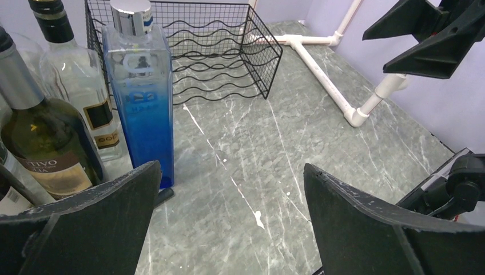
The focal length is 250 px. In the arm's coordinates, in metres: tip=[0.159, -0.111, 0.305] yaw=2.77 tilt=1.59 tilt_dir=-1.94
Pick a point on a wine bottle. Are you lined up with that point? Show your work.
Wine bottle: pixel (46, 137)
Spot straight below the gripper: (195, 273)
Gap right in the picture ≈ -0.174 m
Gap up in the picture ≈ 0.074 m
Picture right, in the arm's axes = (cos(yaw), sin(yaw)) = (cos(2.77), sin(2.77)) = (-0.932, 0.363)
Picture up, in the arm's axes = (-sin(yaw), cos(yaw)) = (-0.363, -0.932)
Move = gap right × picture right + gap up × picture up = -0.174 × (-0.932, 0.363) + 0.074 × (-0.363, -0.932) = (0.135, -0.132) m
Goal = tip + move = (0.159, -0.111) + (0.135, -0.132) = (0.294, -0.243) m
Length of the move = √(0.135² + (-0.132)²) = 0.189 m
Lined up (within 0.02 m)? 0.189 ≥ 0.02, so no
